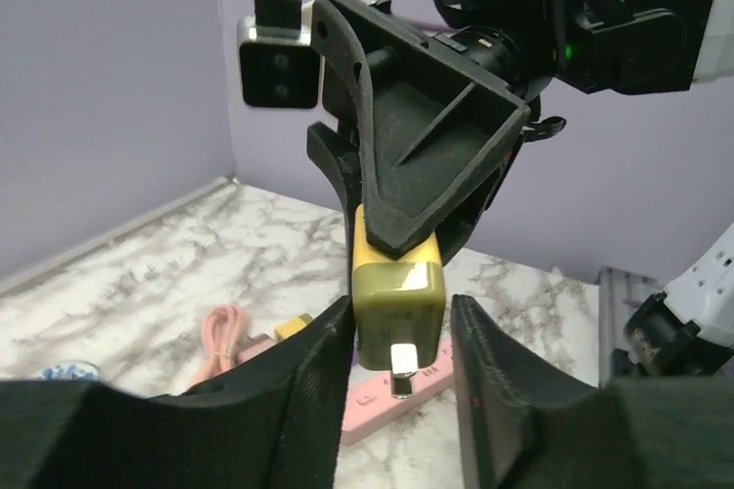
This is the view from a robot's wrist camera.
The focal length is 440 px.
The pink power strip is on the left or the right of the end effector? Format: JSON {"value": "left"}
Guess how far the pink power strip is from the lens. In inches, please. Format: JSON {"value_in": 17.1}
